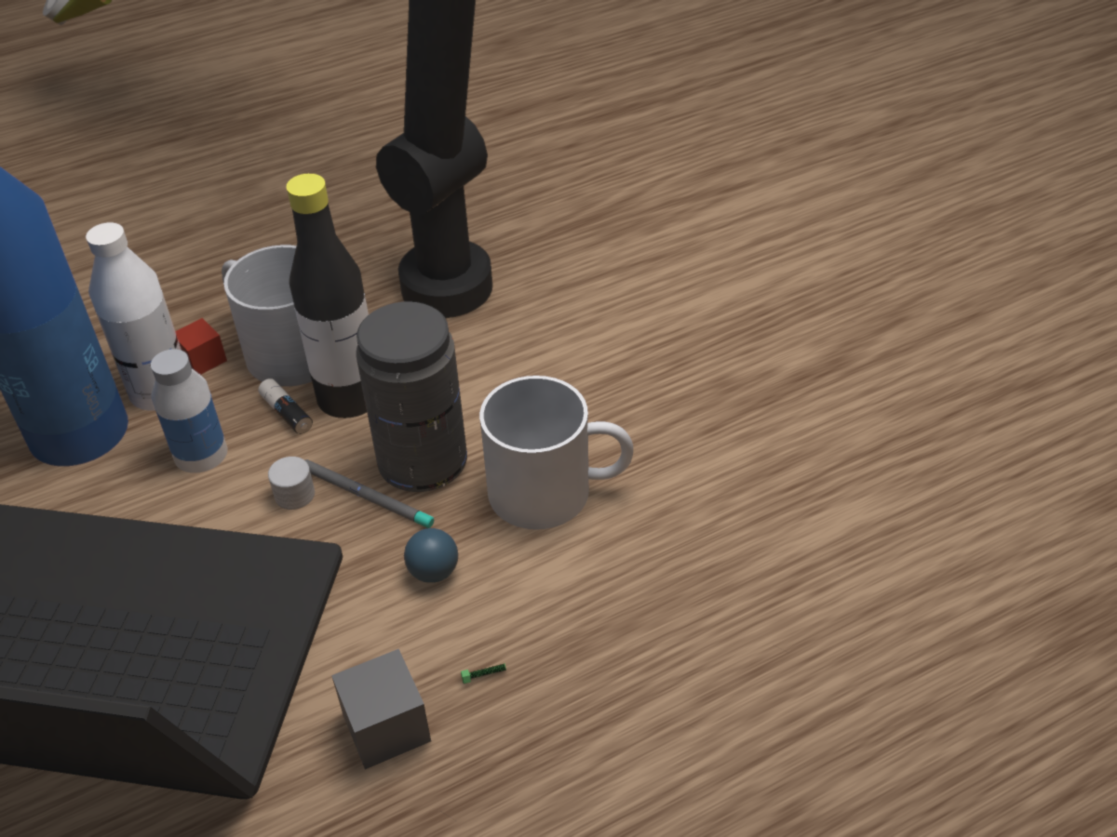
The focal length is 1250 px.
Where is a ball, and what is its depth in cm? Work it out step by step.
Location: (431, 555)
Edges: (411, 574), (450, 536)
Span in the image = √((450 − 411)² + (574 − 536)²) = 54 px
True span ≈ 4.2 cm
Depth = focal length × true span ÷ span in the image = 1250 × 4.2 ÷ 54 = 97.2 cm
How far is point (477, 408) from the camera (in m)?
1.124
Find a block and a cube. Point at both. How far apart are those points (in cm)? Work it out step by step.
Block: pixel (382, 708), depth ≈ 85.2 cm
Cube: pixel (201, 346), depth ≈ 114.8 cm
Gap in the image plane ≈ 33.7 cm
Depth gap = 114.8 − 85.2 = 29.6 cm
Straight-line distance = √(gap in the image plane² + depth gap²) = √(33.7² + 29.6²) = 44.9 cm
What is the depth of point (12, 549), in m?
1.009
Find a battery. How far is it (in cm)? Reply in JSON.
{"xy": [285, 406], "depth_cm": 110.8}
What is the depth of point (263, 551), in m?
1.000
